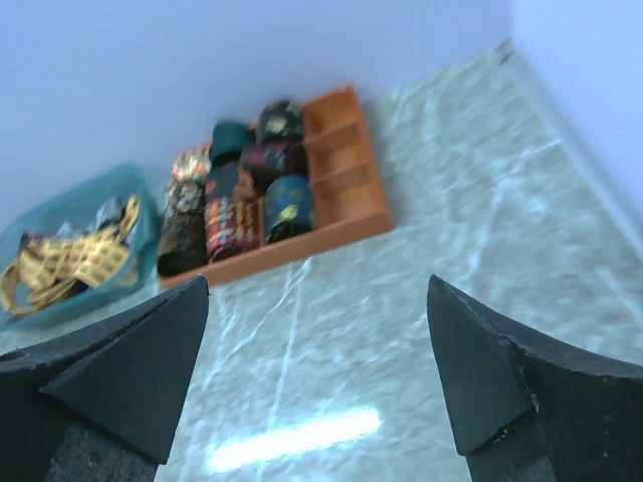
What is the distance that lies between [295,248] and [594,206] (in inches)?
14.31

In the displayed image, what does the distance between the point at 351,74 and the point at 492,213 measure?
0.320m

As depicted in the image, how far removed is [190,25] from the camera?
1.738 ft

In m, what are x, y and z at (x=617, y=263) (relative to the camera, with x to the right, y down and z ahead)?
(0.305, 0.026, 0.413)

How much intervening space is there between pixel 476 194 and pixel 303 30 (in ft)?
1.095

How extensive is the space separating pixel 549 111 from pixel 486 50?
165 mm

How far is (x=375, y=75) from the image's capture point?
641mm

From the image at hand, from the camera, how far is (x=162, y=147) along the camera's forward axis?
690 mm

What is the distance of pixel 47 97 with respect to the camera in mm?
580

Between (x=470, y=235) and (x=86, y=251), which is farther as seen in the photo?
(x=86, y=251)

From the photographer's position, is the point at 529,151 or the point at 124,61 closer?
the point at 529,151

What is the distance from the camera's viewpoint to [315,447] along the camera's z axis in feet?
1.434

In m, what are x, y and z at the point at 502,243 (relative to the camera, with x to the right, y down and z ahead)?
(0.206, 0.005, 0.468)

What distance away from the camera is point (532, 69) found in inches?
22.47

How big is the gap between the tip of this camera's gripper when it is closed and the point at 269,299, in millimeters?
414

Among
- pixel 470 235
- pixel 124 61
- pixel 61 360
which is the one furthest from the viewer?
pixel 124 61

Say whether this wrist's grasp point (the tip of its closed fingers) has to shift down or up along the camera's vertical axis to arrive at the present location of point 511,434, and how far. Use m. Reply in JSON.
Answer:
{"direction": "down", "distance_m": 0.021}

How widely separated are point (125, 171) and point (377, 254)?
1.558ft

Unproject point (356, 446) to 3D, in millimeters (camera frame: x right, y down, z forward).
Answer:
(29, 223, 423)

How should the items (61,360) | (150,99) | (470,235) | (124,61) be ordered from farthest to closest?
(150,99) → (124,61) → (470,235) → (61,360)

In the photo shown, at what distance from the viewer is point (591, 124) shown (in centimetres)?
46.3

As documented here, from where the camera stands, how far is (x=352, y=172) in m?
0.558

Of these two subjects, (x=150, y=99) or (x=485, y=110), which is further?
(x=150, y=99)

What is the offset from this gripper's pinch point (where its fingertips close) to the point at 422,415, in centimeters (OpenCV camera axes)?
(10.4, 16.7, 26.5)

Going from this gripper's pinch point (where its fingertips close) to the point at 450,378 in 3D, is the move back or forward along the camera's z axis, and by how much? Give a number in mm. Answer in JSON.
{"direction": "back", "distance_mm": 30}

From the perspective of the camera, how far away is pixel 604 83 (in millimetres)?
413

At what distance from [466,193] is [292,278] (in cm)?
26.0
